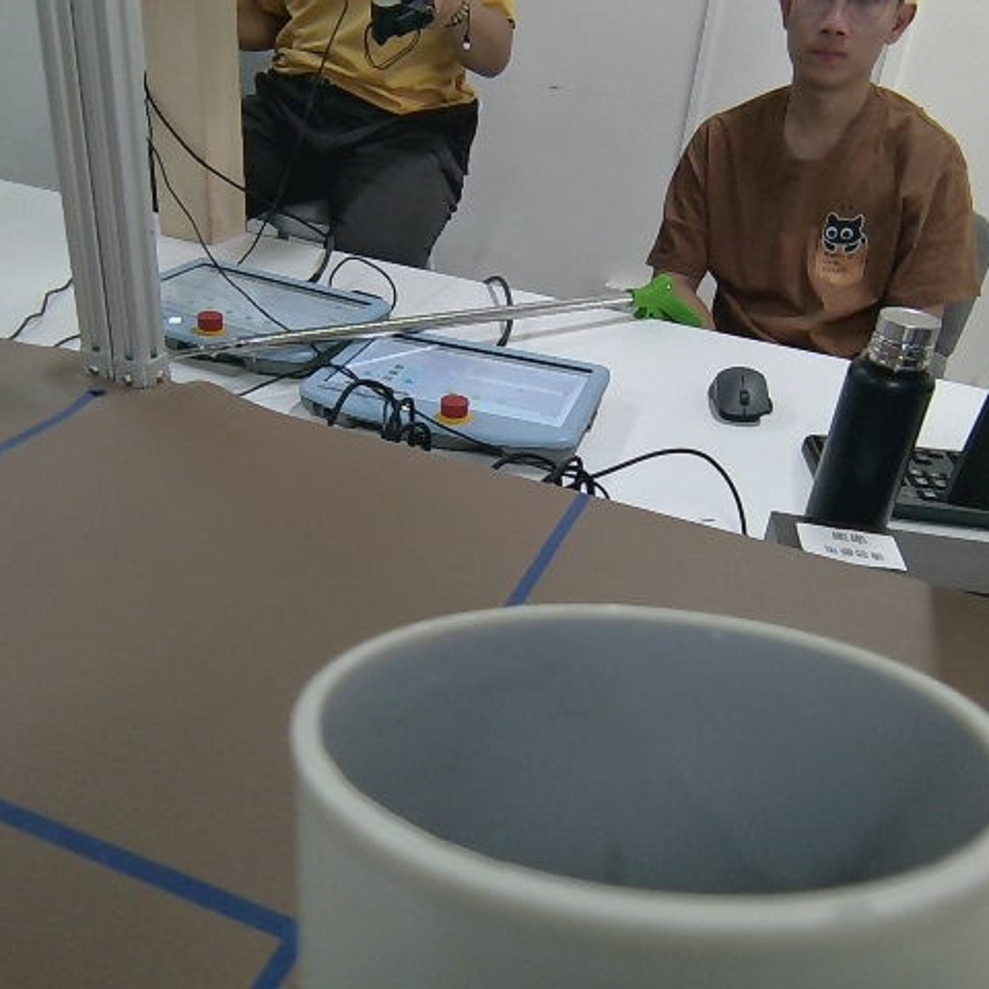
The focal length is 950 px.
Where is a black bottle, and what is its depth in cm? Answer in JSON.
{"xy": [872, 444], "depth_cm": 79.0}
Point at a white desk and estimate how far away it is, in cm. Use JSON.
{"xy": [695, 437], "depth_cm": 105.2}
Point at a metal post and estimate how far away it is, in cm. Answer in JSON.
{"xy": [108, 184], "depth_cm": 70.5}
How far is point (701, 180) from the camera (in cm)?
162.2
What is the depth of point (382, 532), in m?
0.65
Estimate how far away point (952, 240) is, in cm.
146.6
